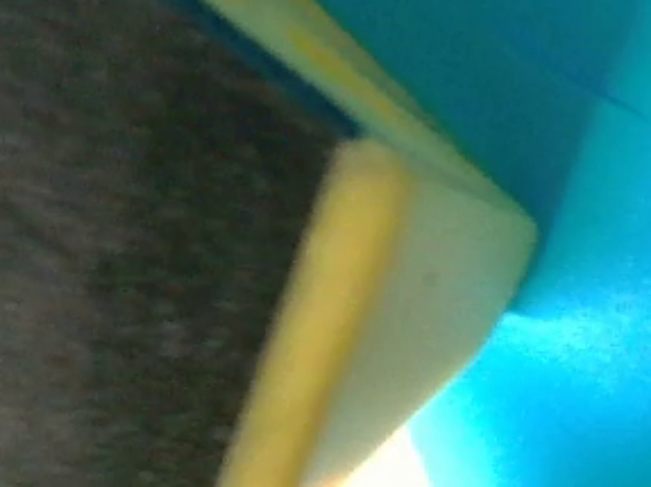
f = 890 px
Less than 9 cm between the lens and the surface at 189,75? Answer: yep
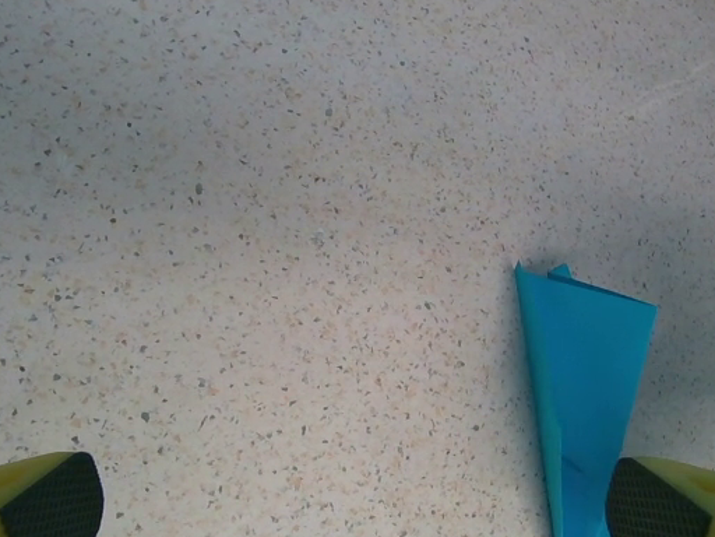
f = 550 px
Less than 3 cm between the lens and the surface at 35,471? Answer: nope
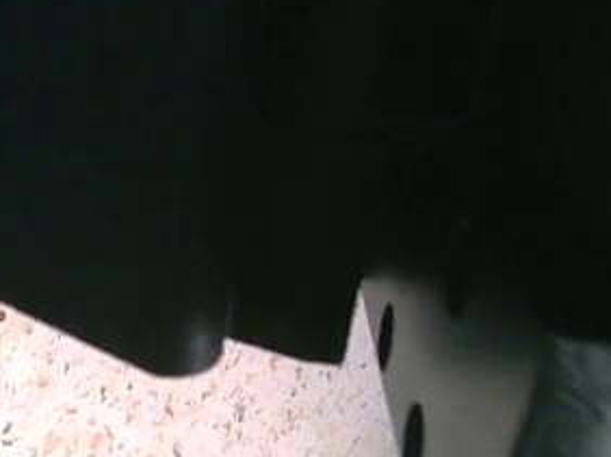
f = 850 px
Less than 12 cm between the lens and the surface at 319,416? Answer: nope
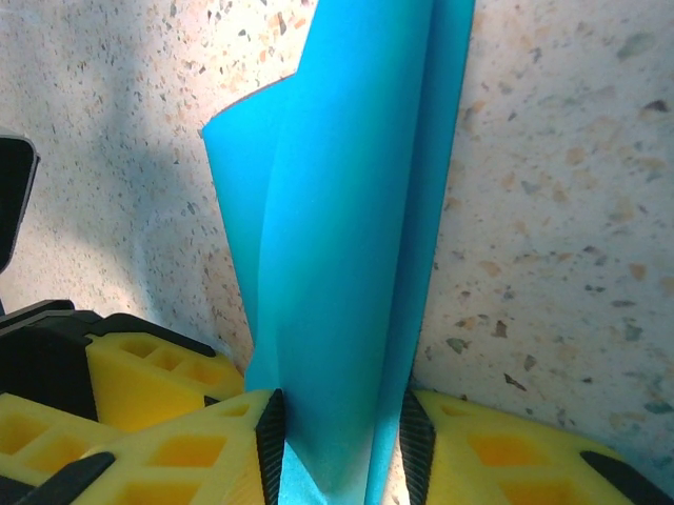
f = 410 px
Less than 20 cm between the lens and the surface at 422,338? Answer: yep
